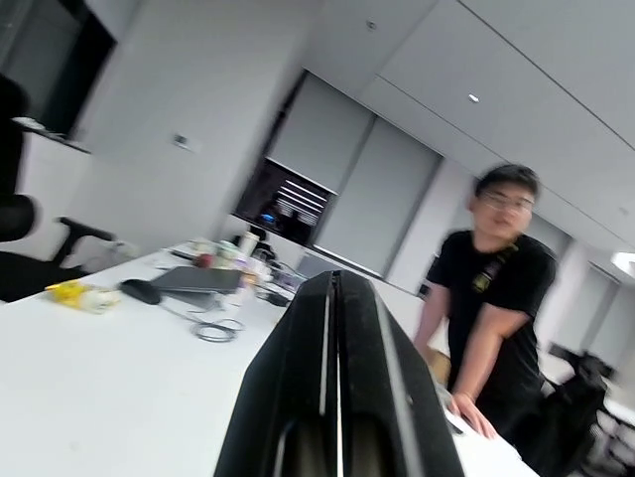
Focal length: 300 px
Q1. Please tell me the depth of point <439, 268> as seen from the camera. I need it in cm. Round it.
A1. 122 centimeters

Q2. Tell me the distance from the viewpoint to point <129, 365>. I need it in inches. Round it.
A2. 18 inches

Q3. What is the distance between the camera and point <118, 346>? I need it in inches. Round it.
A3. 19 inches

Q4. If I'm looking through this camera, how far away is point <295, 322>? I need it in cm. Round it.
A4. 7 centimeters

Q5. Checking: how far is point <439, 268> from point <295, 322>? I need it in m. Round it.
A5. 1.24 meters

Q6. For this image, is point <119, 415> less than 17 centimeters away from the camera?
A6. no

